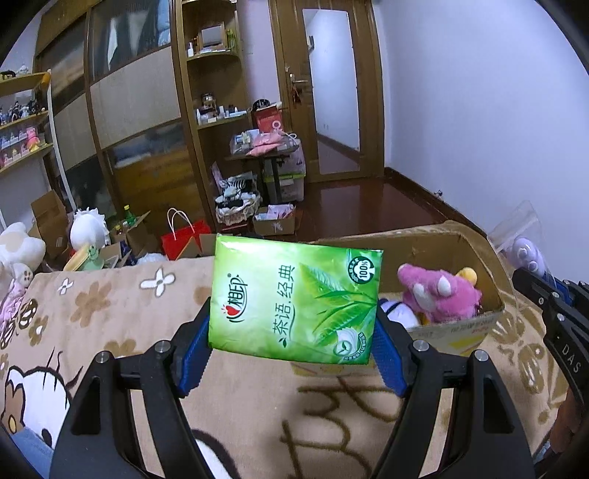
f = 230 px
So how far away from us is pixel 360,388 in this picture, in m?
It's 0.224 m away.
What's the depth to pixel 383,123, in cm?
About 177.3 cm.
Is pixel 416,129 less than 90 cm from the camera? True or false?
False
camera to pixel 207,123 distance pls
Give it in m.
Its depth is about 1.097 m.
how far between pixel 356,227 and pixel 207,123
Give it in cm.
approx 110.0 cm
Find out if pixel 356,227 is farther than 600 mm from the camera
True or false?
True
